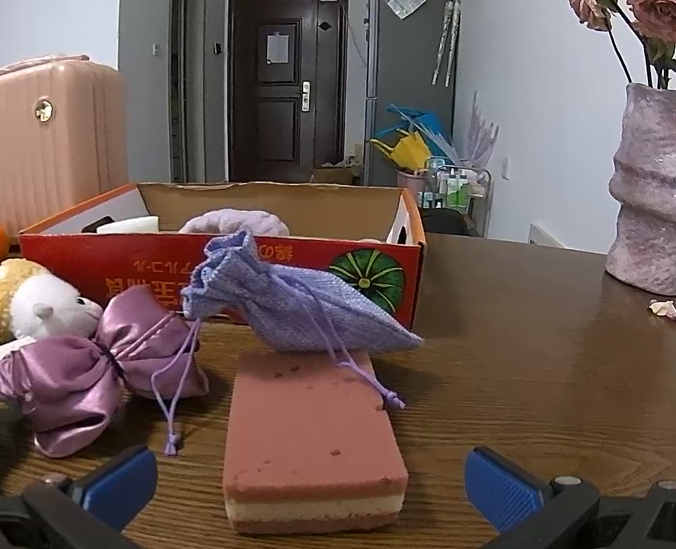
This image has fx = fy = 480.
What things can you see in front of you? I can see a drawstring pouch, a layered block, a satin bow, a plush toy, an open red box, a vase of flowers and a suitcase.
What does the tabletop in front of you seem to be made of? Brown wood
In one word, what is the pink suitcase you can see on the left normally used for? Travel
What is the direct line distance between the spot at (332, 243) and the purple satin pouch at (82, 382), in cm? 18.1 centimeters
